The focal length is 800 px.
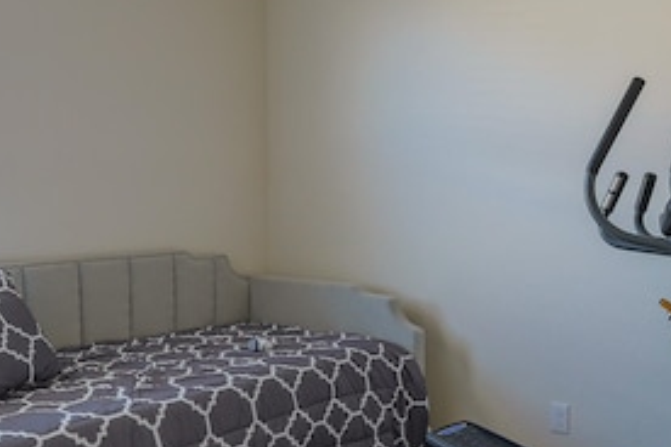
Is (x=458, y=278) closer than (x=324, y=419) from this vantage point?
No

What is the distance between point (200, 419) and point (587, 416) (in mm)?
1494

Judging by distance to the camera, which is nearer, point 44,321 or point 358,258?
point 44,321

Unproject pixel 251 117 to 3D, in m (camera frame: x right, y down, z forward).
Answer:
(-0.42, -0.52, 4.02)

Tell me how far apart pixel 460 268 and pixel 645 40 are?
113 centimetres

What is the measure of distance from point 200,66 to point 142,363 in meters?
1.50

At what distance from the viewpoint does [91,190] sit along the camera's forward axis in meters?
3.33

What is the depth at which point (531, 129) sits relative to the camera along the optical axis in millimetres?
3096

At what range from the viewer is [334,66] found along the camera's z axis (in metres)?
3.77

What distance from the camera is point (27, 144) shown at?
10.2ft

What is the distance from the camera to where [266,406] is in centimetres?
257

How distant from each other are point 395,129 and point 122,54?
1.20m

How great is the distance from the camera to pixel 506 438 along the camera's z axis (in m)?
3.04

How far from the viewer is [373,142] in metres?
3.62

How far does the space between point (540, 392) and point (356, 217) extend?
116 cm

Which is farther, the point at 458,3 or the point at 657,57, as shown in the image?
the point at 458,3

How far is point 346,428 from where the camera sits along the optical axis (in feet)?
9.22

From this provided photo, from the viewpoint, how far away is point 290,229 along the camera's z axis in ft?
13.1

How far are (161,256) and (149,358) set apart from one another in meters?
0.65

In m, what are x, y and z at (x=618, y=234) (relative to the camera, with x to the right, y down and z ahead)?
(0.79, 0.03, 2.22)

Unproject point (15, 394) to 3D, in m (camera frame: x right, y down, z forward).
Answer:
(-0.99, 0.53, 2.47)
